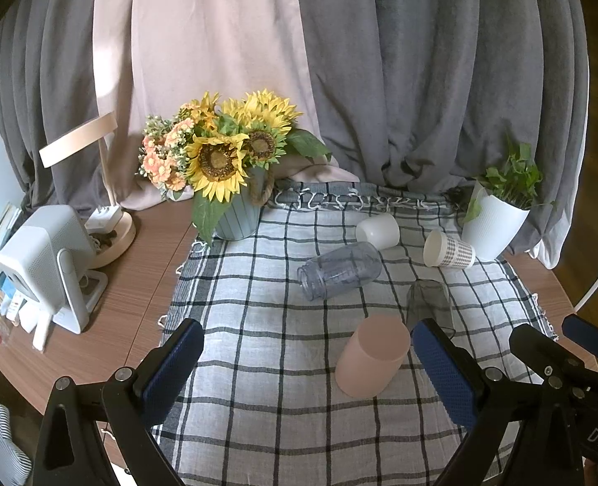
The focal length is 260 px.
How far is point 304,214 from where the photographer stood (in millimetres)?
568

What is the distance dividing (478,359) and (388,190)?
437mm

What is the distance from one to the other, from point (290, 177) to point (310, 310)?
344 mm

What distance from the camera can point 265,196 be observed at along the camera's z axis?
0.47 metres

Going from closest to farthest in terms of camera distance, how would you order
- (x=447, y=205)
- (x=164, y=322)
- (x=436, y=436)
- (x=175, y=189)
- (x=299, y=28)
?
(x=436, y=436)
(x=175, y=189)
(x=164, y=322)
(x=299, y=28)
(x=447, y=205)

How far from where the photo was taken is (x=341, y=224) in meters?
0.55

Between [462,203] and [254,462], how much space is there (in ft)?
2.24

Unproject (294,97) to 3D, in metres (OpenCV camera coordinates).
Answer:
(-0.011, -0.291, 0.452)

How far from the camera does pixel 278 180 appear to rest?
0.59 metres

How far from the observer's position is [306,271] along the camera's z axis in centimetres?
36.3

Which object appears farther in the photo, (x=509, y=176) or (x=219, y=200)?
(x=509, y=176)

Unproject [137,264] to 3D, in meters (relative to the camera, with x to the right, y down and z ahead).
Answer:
(-0.334, 0.042, 0.450)

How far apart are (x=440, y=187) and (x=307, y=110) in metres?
0.38

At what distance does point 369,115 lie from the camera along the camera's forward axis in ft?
1.50

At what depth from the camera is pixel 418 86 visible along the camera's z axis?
0.43 meters

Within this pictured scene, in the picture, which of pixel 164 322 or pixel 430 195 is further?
pixel 430 195

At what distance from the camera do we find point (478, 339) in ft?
1.06
